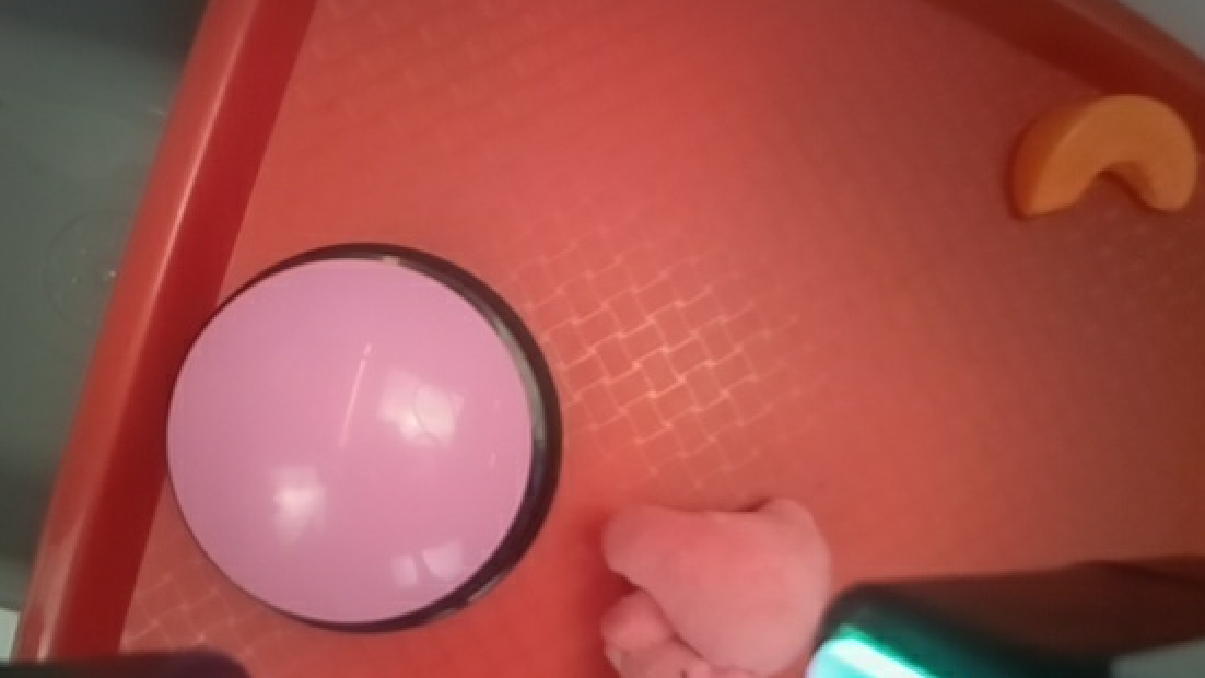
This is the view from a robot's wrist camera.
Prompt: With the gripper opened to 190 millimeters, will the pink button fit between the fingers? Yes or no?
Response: yes

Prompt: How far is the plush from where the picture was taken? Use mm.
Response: 146

